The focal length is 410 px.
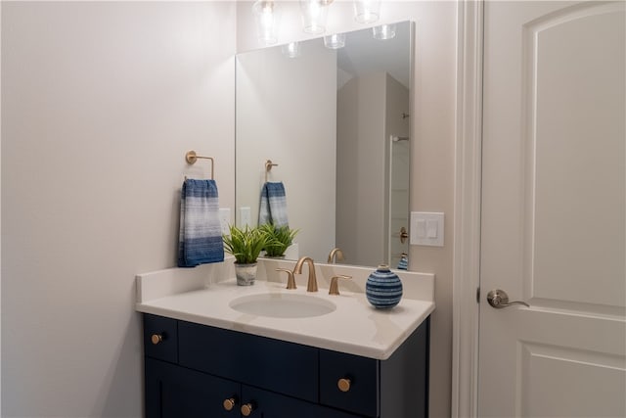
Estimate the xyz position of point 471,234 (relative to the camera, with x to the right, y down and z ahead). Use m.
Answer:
(0.56, 0.09, 1.44)

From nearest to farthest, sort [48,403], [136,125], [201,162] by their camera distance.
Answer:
[48,403]
[136,125]
[201,162]

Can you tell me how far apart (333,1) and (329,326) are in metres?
1.30

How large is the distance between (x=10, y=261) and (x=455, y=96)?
58.2 inches

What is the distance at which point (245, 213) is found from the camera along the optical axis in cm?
193

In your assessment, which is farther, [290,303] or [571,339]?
[290,303]

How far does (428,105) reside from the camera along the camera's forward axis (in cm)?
151

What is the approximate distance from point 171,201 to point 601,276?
1.51 meters

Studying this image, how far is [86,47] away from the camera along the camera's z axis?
4.25 feet

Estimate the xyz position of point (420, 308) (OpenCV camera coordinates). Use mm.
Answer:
(369, 344, 1417)

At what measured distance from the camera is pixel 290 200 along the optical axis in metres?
1.87

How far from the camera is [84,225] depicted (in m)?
1.30

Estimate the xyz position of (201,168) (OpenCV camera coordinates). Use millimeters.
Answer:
(-473, -171, 1749)

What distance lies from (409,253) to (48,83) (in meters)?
1.30

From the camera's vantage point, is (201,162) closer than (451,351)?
No

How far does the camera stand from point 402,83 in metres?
1.56

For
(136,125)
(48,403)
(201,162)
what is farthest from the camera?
(201,162)

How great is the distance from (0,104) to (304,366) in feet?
3.58

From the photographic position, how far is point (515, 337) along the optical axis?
1405 mm

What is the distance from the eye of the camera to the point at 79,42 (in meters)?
1.28

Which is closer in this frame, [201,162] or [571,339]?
[571,339]

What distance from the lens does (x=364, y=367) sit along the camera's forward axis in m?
1.08

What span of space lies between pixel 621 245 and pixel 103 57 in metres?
1.74
